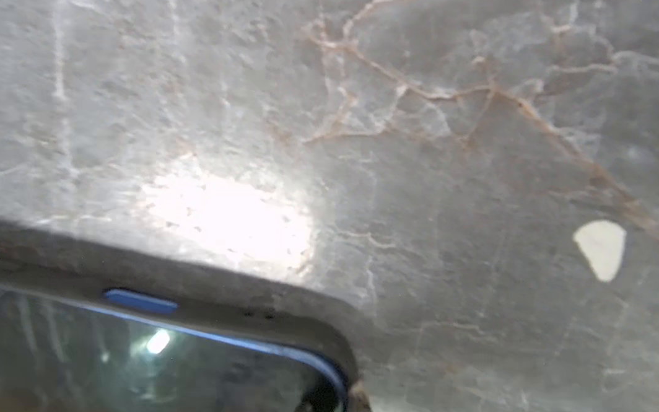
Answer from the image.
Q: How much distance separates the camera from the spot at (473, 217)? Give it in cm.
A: 8.6
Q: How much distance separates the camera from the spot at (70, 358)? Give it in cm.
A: 10.9
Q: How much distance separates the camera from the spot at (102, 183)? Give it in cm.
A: 10.1
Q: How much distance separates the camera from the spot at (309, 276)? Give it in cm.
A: 9.8
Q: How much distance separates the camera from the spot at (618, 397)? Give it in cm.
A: 9.3
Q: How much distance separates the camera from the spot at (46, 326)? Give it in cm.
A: 10.7
